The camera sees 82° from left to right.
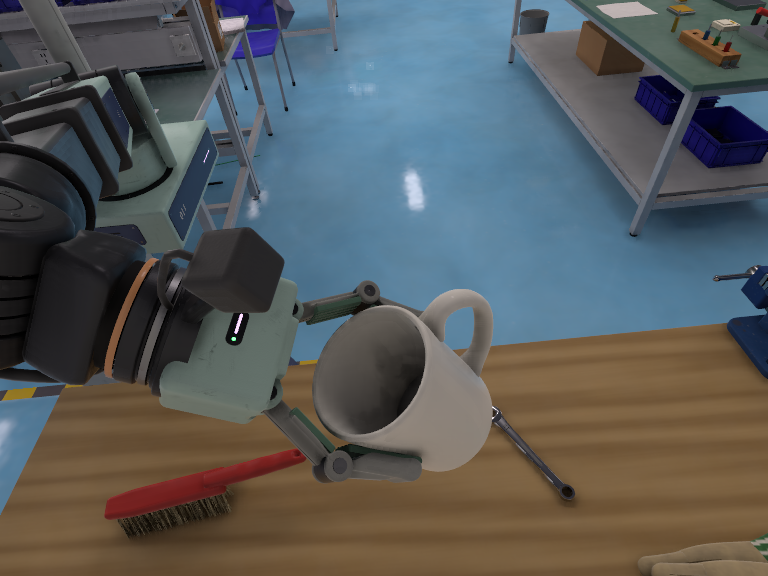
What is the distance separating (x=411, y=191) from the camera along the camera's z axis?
8.487ft

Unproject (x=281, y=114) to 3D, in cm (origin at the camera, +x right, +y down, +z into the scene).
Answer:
(-79.0, -133.6, 342.0)

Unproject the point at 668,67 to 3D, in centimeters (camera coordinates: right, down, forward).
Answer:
(111.8, -86.6, 174.5)

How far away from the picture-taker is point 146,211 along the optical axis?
764mm

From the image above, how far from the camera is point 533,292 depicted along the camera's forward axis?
1981mm

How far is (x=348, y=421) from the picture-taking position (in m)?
0.269

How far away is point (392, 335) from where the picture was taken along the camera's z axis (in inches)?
11.40

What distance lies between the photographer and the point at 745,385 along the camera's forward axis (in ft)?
2.371

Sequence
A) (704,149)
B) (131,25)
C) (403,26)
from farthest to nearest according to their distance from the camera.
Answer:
(403,26) → (704,149) → (131,25)

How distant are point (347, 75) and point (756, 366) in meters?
3.807

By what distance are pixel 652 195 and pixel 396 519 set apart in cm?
196.9

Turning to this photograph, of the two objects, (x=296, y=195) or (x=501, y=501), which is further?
(x=296, y=195)

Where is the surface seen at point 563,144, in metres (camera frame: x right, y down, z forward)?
(1.139, -0.911, 2.818)

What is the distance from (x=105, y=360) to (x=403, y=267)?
197.0 centimetres

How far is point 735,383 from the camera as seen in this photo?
726 mm

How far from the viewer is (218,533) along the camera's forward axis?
628mm

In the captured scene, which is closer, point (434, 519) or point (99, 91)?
point (99, 91)

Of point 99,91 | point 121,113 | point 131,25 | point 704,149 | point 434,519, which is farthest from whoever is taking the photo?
point 704,149

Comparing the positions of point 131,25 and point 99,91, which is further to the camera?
point 131,25

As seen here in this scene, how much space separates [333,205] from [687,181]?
5.847ft

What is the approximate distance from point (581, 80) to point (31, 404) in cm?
347.9

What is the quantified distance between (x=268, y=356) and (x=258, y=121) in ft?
9.668

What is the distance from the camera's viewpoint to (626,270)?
6.663 ft
